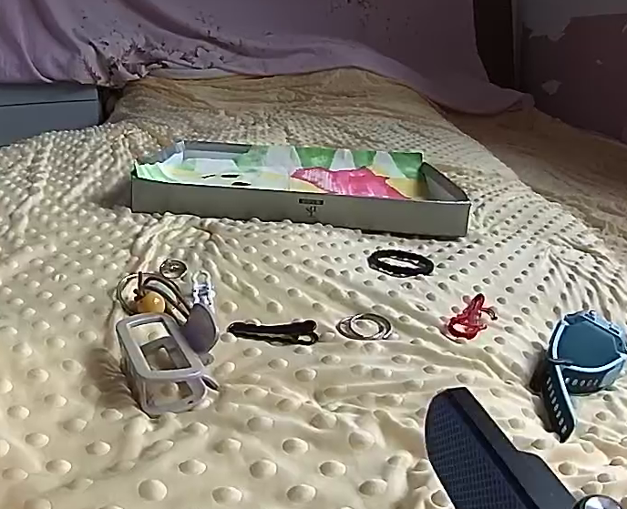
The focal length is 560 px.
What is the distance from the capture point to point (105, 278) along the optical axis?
1.307 feet

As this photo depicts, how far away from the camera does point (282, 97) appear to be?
4.996 ft

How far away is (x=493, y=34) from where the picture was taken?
6.463ft

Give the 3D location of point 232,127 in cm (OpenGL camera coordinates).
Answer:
(-16.0, 25.8, -111.6)

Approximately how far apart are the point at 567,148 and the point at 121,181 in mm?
1180

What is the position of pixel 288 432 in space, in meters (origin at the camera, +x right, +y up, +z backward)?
(-0.010, -0.086, -0.261)

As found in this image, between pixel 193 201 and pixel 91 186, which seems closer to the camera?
pixel 193 201

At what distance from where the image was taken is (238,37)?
1.644m

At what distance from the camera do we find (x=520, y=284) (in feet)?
1.491

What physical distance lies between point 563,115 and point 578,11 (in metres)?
0.362

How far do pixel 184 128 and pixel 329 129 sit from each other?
0.954ft

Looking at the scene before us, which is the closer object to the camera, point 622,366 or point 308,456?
point 308,456

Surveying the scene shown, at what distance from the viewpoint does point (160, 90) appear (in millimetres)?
1496

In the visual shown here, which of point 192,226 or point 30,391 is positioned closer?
point 30,391

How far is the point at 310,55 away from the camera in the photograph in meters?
1.577

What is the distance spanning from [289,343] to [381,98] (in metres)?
1.250

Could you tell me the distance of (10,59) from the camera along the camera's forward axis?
1.421m

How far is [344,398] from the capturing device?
0.301 metres

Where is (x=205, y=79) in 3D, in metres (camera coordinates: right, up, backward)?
(-0.301, 0.506, -1.546)

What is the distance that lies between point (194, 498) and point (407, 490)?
0.092 m

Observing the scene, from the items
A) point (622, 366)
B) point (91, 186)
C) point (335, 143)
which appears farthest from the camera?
point (335, 143)

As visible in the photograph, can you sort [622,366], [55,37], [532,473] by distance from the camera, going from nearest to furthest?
[532,473] → [622,366] → [55,37]

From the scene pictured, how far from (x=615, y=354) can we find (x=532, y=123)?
1489 mm
